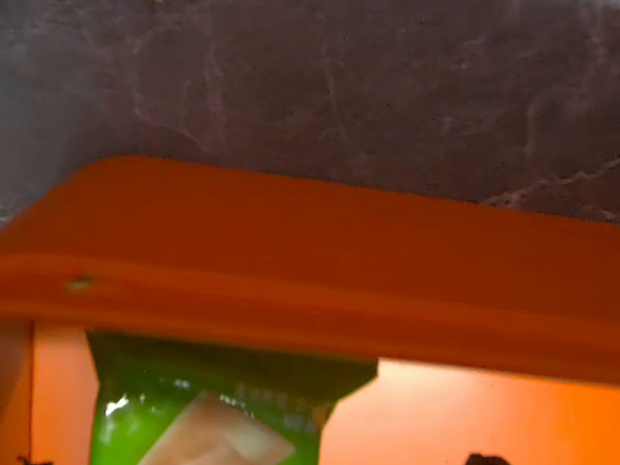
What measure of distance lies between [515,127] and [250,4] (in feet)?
0.200

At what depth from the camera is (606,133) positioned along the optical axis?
116 millimetres

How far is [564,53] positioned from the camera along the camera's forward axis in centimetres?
10.9

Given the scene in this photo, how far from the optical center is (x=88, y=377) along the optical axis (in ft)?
0.396

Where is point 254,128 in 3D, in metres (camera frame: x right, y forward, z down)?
(-0.012, 0.108, -0.021)

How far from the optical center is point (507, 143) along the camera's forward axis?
4.50 inches

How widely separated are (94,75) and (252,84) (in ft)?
0.107

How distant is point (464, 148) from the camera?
114 millimetres

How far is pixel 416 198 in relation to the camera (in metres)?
0.113

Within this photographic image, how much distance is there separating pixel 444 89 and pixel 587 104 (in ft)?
0.101

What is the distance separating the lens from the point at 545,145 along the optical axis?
0.378ft

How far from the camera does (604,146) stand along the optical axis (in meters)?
0.117

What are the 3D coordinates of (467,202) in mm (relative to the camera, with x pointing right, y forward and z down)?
(34, 117, -7)

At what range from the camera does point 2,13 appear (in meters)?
0.095

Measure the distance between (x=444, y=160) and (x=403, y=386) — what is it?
2.05 inches

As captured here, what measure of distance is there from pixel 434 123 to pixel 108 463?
89 mm

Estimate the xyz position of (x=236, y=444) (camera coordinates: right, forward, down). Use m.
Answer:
(-0.013, 0.092, 0.035)
